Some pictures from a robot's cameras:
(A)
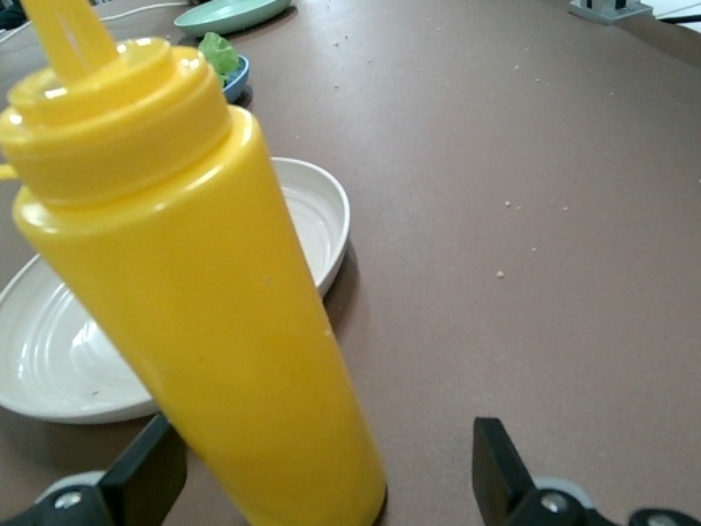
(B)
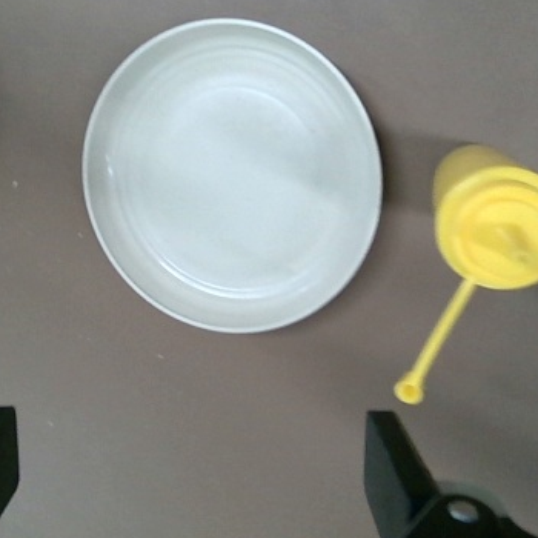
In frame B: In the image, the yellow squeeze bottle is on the right.
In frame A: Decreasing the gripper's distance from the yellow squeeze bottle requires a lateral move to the left.
